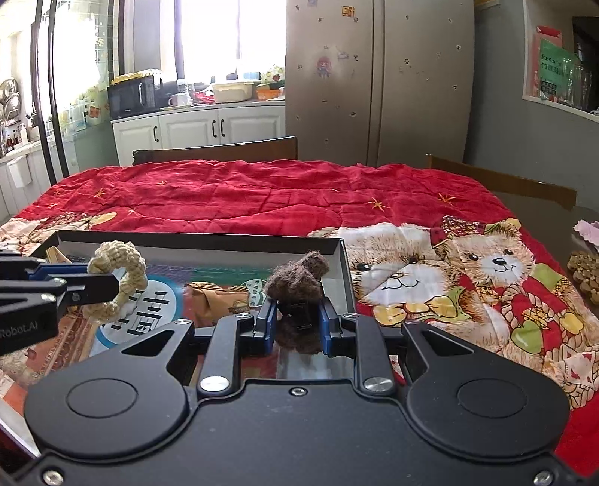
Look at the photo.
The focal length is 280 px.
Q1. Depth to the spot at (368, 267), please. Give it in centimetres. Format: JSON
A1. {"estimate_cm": 25.2}

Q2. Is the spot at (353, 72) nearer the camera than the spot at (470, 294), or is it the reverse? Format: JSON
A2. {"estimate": "spot at (470, 294)"}

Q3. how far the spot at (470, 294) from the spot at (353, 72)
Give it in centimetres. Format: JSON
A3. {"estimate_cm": 118.1}

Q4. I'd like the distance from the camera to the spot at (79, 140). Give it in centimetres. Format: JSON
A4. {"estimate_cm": 151.1}

